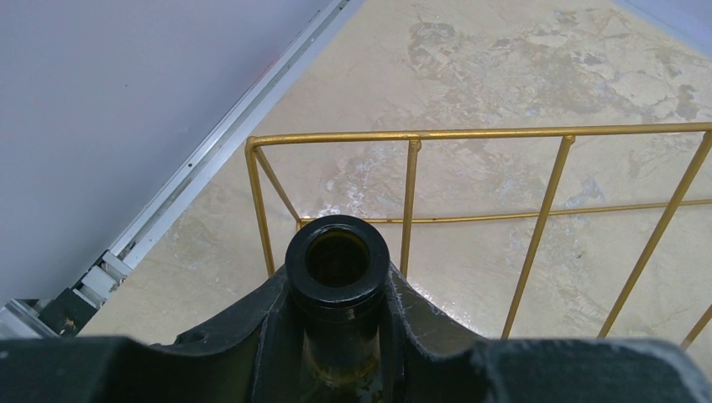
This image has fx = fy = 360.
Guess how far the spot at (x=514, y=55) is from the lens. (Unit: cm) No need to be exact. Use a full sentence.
The spot at (x=514, y=55) has a depth from the camera of 44 centimetres.

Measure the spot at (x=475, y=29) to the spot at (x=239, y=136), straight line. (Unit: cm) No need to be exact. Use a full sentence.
The distance from the spot at (x=475, y=29) to the spot at (x=239, y=136) is 32 centimetres.

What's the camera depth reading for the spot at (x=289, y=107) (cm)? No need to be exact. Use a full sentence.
From the lens, the spot at (x=289, y=107) is about 42 centimetres away.

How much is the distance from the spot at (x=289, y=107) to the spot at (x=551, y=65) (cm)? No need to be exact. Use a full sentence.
The distance separating the spot at (x=289, y=107) and the spot at (x=551, y=65) is roughly 33 centimetres.

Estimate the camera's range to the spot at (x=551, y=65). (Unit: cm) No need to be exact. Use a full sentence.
By my estimate, the spot at (x=551, y=65) is 44 centimetres from the camera.

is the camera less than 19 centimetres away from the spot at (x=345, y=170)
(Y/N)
N

